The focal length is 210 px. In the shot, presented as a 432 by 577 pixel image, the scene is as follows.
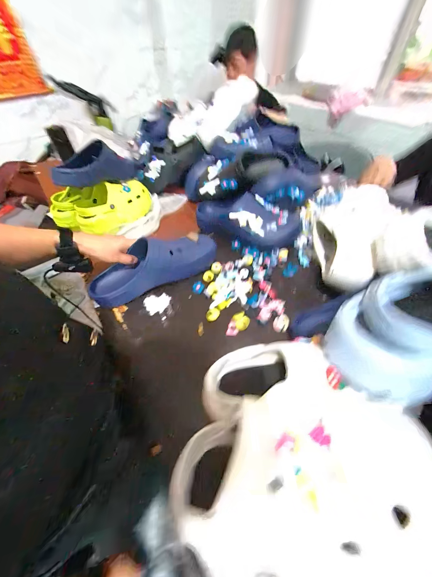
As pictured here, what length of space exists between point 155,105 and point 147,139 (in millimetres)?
1388

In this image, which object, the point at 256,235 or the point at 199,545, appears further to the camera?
the point at 256,235

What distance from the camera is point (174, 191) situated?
2.593 feet

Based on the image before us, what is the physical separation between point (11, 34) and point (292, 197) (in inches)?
83.79

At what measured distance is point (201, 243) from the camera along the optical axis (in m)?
0.526

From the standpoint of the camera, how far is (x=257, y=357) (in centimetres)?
32.1

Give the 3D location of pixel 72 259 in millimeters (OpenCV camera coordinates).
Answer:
(-295, -59, 441)

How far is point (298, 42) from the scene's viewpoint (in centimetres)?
146.5

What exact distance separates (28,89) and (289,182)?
2.073 metres

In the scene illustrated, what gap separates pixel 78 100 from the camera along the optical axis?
1.495 metres

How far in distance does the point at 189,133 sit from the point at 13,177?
130.5 cm

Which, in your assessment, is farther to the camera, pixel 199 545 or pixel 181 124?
pixel 181 124

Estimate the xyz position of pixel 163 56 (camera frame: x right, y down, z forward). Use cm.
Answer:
(-34.4, -151.2, 140.3)

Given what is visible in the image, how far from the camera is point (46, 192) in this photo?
1306 mm

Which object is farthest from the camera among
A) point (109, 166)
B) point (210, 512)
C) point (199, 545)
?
point (109, 166)

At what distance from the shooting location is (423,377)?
17.0 centimetres

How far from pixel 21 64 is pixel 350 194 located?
224.9 centimetres

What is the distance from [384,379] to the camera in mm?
185

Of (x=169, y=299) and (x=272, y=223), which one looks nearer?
(x=169, y=299)

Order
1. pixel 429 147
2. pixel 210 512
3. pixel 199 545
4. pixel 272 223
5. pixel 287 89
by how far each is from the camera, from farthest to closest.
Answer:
pixel 287 89 > pixel 429 147 > pixel 272 223 > pixel 199 545 > pixel 210 512

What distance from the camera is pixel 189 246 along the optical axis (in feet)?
1.674

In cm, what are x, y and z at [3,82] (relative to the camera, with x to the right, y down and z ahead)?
(-141.4, -137.3, 142.9)

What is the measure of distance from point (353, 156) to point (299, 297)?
42.62 inches
